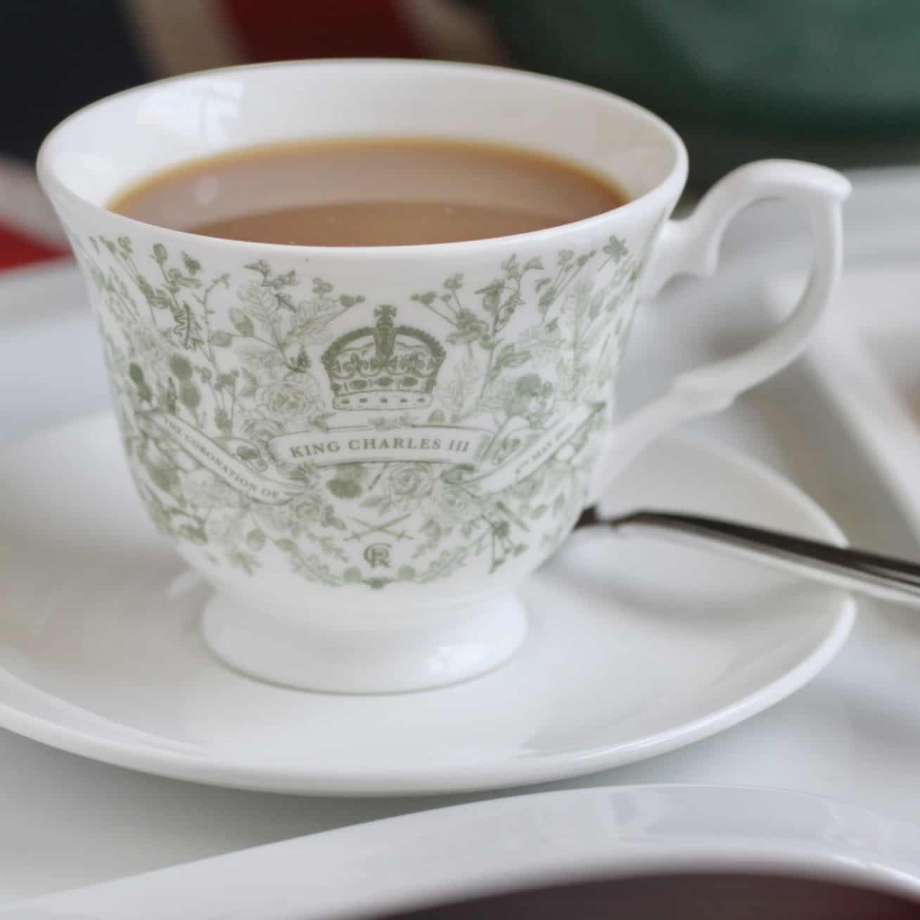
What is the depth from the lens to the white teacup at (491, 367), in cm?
61.8
